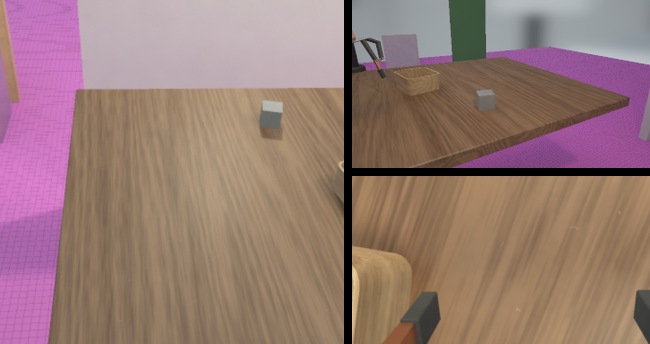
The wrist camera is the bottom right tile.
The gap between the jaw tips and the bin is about one hundred sixteen millimetres.
